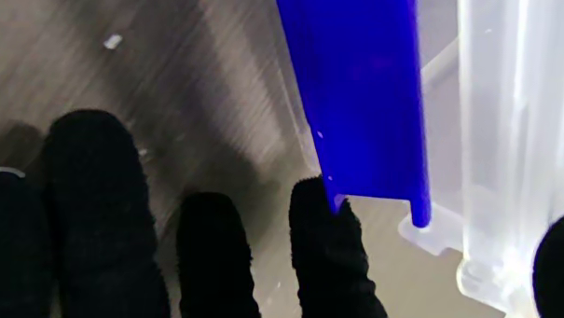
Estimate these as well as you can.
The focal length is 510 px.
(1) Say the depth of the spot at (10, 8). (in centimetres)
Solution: 8.8 cm.
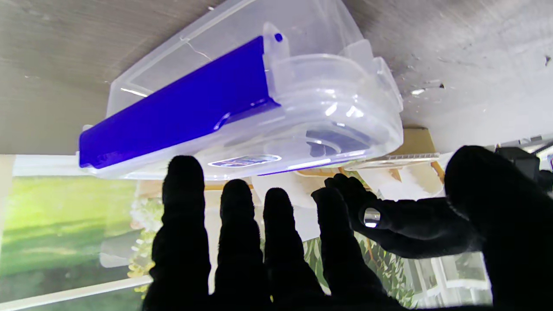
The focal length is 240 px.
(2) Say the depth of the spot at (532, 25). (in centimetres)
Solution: 15.9 cm.
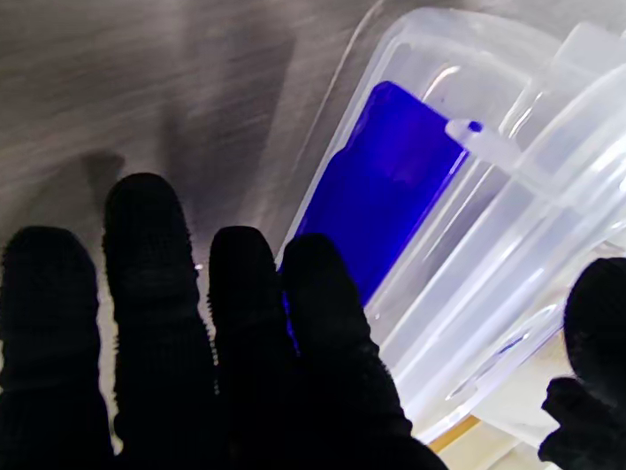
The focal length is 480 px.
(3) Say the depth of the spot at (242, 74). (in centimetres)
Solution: 12.0 cm.
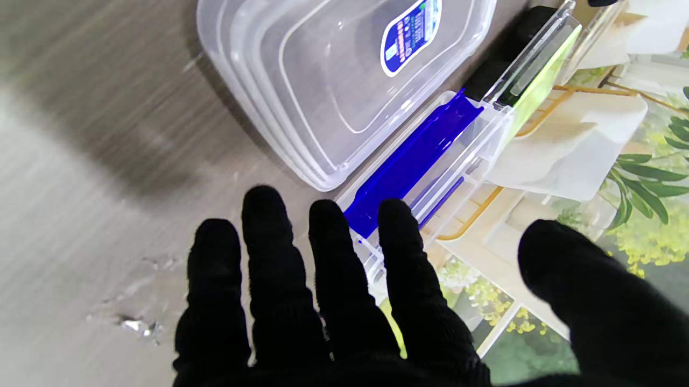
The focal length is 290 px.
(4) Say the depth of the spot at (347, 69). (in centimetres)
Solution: 17.3 cm.
